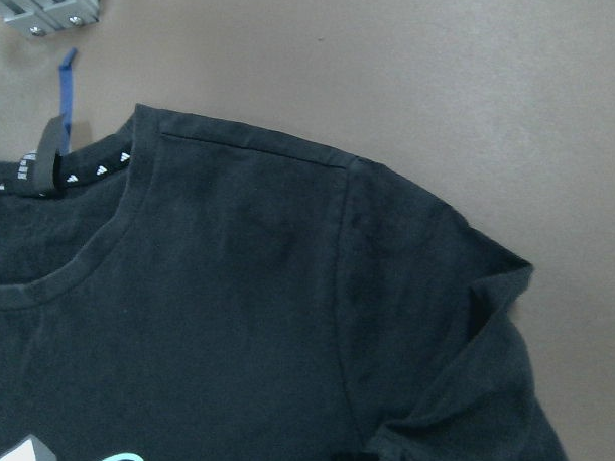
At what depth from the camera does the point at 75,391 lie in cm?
27.9

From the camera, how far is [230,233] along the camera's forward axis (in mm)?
274

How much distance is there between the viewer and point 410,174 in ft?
0.85

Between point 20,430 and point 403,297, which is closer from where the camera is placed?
point 403,297

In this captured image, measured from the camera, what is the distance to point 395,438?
0.690 feet

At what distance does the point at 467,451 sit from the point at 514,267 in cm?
9.0

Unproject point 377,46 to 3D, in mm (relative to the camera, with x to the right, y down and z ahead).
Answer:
(42, -110, 279)

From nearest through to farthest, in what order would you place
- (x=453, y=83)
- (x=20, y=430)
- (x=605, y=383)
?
(x=605, y=383) → (x=453, y=83) → (x=20, y=430)

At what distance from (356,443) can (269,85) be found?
8.29 inches

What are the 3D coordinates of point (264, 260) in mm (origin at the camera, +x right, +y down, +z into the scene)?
(-24, 17, 264)

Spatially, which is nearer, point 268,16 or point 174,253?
point 174,253

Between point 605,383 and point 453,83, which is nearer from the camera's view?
point 605,383

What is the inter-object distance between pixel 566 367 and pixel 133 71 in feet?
1.04

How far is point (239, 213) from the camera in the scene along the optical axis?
10.86 inches

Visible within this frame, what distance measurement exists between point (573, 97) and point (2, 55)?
1.299 feet

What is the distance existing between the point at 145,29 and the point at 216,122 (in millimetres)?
98

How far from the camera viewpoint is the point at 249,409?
0.789 ft

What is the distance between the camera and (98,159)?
310 millimetres

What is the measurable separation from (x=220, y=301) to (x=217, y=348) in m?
0.03

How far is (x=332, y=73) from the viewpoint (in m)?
0.28

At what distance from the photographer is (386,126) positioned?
0.877 feet

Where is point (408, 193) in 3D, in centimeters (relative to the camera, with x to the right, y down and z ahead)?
(5.5, -2.0, 25.1)

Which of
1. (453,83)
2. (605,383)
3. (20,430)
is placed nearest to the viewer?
(605,383)
